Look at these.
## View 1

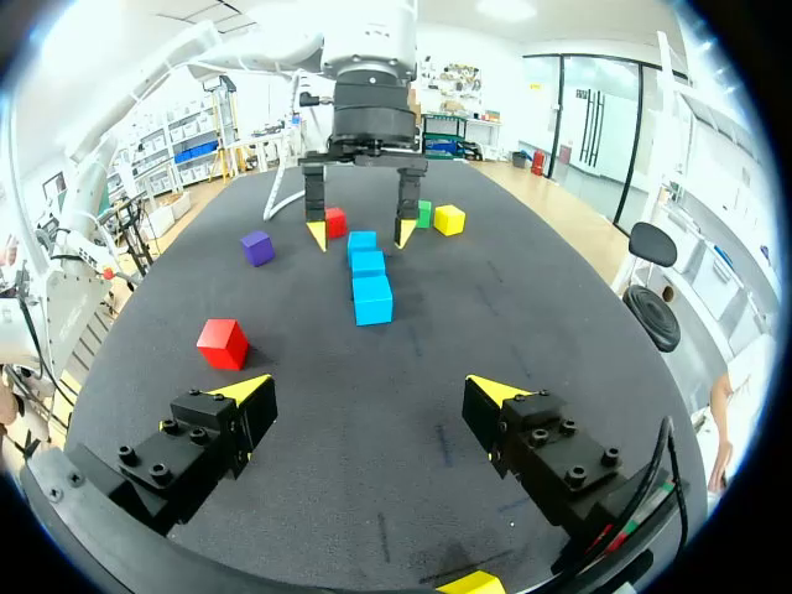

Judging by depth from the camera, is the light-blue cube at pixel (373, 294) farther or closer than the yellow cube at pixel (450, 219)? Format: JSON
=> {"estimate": "closer"}
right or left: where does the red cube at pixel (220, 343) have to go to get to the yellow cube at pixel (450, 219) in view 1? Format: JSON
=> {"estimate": "right"}
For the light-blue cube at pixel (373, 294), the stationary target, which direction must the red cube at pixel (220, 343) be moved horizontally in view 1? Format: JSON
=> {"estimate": "right"}
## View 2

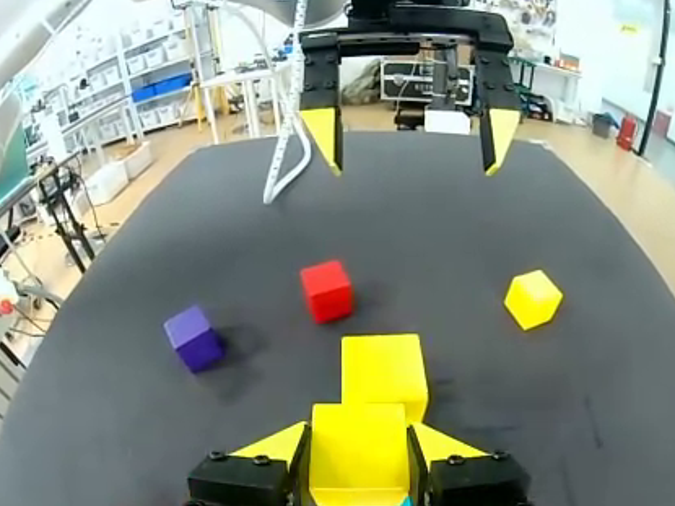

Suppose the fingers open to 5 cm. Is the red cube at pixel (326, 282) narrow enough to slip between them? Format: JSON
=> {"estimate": true}
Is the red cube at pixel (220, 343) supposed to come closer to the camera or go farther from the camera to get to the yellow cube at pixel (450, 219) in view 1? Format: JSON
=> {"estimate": "farther"}
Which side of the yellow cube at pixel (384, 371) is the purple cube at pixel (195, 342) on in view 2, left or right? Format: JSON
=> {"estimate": "left"}
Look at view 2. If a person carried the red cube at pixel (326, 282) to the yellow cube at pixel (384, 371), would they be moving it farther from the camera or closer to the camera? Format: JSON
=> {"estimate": "closer"}
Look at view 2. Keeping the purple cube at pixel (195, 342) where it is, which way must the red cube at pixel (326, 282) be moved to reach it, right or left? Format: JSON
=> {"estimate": "left"}
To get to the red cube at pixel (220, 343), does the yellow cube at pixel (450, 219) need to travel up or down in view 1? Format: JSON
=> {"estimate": "down"}
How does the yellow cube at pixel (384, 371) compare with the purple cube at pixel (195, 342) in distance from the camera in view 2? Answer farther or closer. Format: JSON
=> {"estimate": "closer"}
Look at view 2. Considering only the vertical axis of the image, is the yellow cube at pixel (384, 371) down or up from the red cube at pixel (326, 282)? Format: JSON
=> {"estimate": "down"}
